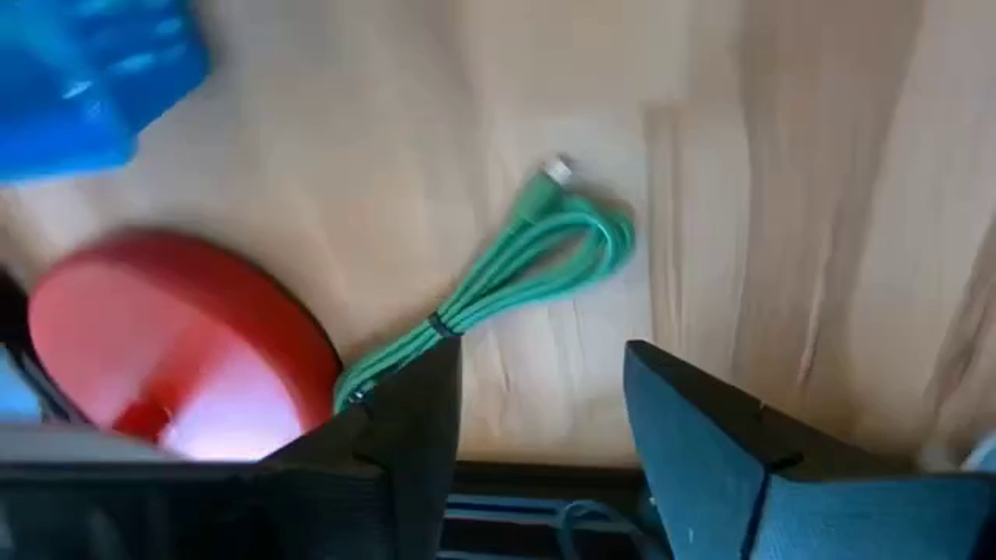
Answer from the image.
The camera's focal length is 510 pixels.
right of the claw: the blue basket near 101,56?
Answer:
Nope.
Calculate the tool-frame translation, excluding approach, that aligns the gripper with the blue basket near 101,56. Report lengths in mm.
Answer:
Left by 113 mm / up by 67 mm.
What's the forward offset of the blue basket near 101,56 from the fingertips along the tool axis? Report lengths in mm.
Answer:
~43 mm.
